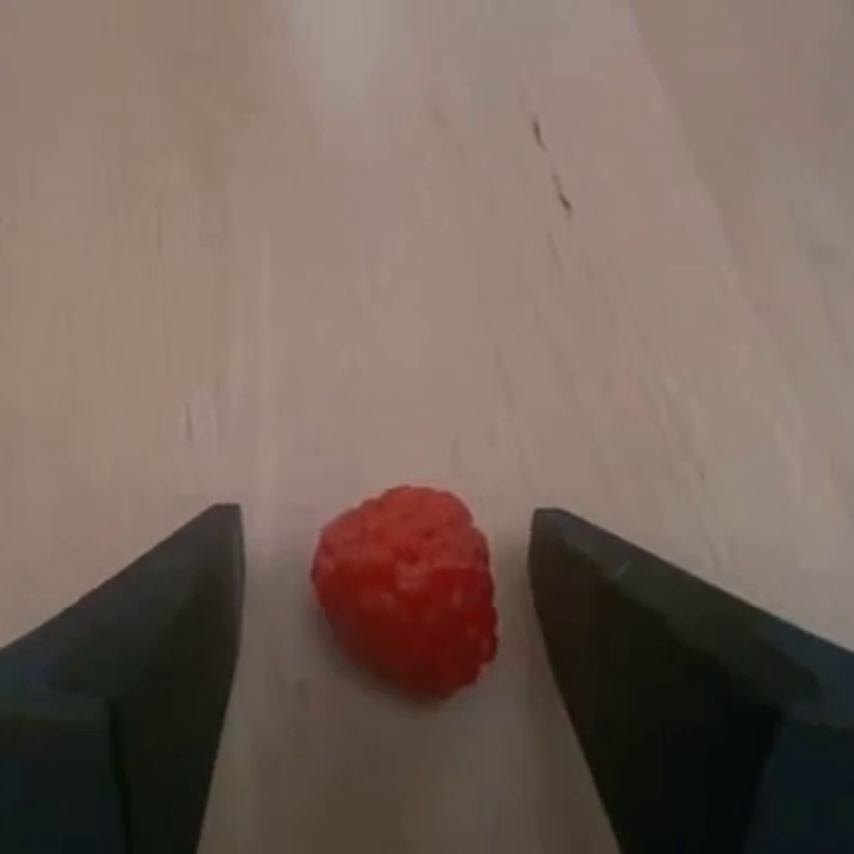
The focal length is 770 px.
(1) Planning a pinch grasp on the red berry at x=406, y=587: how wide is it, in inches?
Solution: That'd be about 0.9 inches.
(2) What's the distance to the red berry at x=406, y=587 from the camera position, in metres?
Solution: Looks like 0.095 metres.
